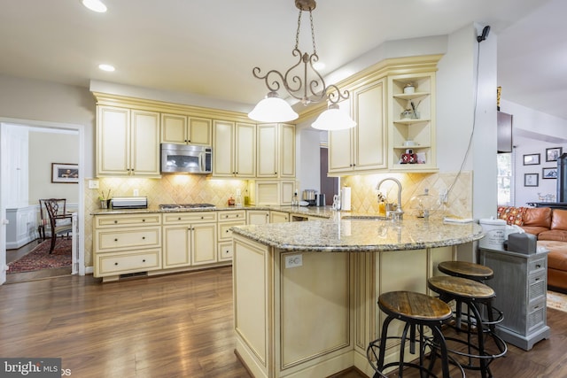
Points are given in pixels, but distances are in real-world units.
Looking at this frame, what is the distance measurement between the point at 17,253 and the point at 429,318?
6772mm

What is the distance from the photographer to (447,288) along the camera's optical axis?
5.27ft

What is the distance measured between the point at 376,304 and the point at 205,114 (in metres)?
3.78

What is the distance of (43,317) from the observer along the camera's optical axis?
103 inches

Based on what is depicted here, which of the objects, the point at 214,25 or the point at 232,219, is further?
the point at 232,219

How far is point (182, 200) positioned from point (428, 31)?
13.1ft

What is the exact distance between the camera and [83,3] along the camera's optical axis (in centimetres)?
218

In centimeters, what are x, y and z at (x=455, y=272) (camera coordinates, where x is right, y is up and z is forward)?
(117, -57, 188)

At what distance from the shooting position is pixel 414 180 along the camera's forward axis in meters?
2.93

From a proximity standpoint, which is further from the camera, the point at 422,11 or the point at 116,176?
the point at 116,176

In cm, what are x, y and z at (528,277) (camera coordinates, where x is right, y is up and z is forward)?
(187, -68, 211)

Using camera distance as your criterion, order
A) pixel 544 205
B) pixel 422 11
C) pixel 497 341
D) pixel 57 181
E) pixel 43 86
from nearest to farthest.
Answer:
pixel 497 341 < pixel 422 11 < pixel 43 86 < pixel 544 205 < pixel 57 181

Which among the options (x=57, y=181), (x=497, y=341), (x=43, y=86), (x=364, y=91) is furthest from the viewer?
(x=57, y=181)

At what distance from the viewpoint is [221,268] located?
4.30m

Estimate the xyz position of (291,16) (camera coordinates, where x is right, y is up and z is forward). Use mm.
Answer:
(64, 1468, 2348)

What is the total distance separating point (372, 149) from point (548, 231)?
12.7ft

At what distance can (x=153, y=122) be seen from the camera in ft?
13.5

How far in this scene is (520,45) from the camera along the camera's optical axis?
114 inches

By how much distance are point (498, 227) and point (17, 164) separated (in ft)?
26.9

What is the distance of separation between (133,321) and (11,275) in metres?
2.75

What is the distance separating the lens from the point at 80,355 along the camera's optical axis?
6.69 ft

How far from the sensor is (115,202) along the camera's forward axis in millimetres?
3914

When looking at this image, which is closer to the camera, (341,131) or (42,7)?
(42,7)
